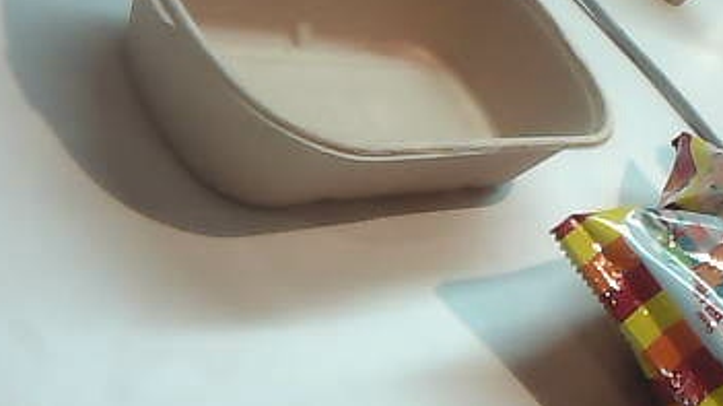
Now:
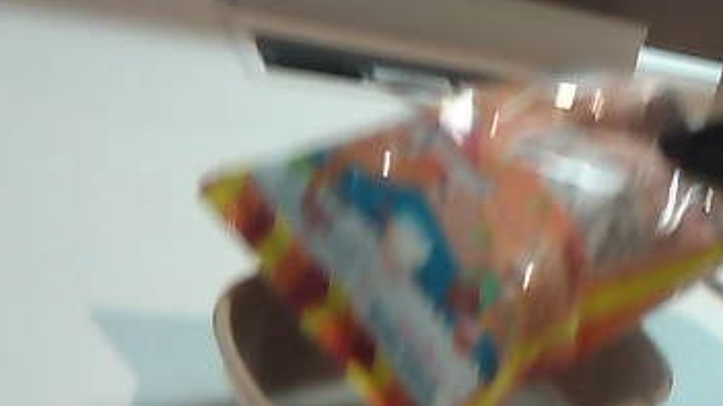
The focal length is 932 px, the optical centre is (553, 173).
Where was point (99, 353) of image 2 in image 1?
out of view
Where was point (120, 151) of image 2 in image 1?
out of view
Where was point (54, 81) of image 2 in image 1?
out of view
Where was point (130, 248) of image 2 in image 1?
out of view
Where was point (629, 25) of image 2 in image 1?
out of view
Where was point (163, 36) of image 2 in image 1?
out of view
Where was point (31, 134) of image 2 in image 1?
out of view
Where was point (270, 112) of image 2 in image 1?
out of view
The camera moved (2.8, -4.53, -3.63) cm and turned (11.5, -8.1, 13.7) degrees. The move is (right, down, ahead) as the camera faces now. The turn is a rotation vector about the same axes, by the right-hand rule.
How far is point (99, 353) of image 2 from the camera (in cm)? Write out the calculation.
Same point in image 1: out of view, so can't triangulate
Estimated depth ≈ 35.4 cm
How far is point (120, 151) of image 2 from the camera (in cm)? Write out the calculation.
Same point in image 1: out of view, so can't triangulate
Estimated depth ≈ 47.1 cm
